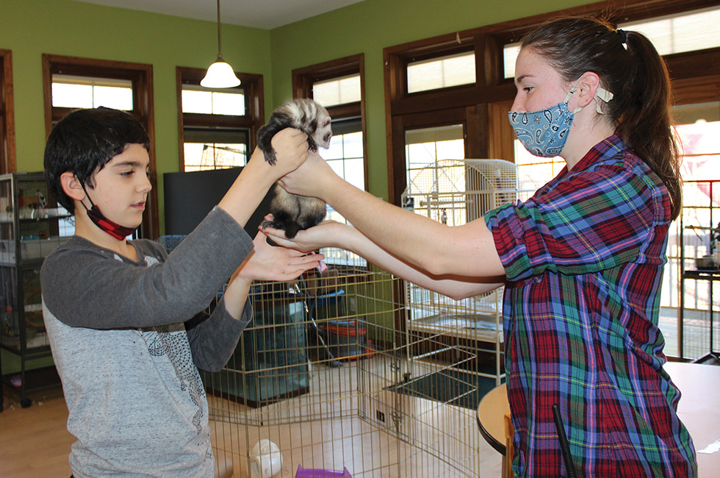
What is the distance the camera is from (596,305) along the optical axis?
3.22 feet

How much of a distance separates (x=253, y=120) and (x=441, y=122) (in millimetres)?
2352

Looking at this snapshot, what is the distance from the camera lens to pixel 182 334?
131 centimetres

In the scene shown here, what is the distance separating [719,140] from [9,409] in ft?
17.6

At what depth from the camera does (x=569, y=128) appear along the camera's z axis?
113cm

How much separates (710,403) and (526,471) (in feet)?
3.18

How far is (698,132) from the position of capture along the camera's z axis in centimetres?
395

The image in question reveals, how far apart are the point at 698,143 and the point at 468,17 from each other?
2044 mm

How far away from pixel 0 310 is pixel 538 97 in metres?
4.91

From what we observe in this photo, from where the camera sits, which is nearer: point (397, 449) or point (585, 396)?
point (585, 396)

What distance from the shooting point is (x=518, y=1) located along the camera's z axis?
179 inches

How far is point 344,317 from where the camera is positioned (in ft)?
9.20

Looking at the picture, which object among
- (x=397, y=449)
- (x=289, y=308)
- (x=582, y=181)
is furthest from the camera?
(x=289, y=308)

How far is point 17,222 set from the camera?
14.5 feet

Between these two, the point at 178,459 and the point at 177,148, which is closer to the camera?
the point at 178,459

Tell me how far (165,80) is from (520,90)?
5.27 m

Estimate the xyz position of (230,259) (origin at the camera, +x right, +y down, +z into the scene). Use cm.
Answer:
(-21, 3, 93)

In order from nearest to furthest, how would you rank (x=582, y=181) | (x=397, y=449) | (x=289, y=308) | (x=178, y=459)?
1. (x=582, y=181)
2. (x=178, y=459)
3. (x=397, y=449)
4. (x=289, y=308)

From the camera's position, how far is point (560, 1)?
4328 millimetres

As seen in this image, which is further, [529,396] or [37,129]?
[37,129]

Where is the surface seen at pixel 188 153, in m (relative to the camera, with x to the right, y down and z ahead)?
(-1.79, -0.89, 6.10)

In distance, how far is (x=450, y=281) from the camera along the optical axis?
4.16 ft

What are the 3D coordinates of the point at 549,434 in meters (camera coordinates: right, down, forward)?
(0.33, 0.34, 1.01)
